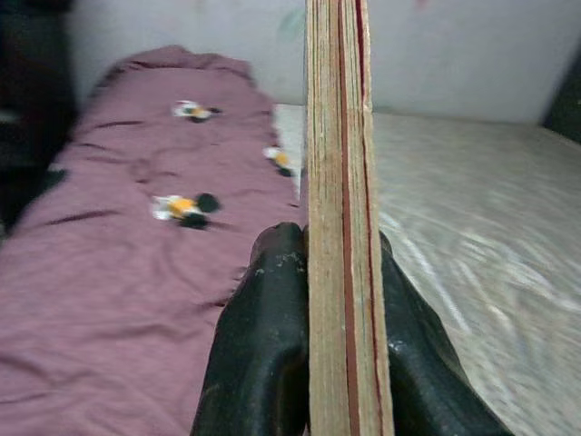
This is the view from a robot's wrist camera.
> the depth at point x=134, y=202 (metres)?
Approx. 0.653 metres
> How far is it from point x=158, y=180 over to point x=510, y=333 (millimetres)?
Approx. 662 millimetres
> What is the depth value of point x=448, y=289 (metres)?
Approx. 0.613 metres
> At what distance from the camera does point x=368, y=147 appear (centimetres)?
Approx. 7.1 centimetres
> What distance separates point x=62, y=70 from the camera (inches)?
Approx. 42.0 inches
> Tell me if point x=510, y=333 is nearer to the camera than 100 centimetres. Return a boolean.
True
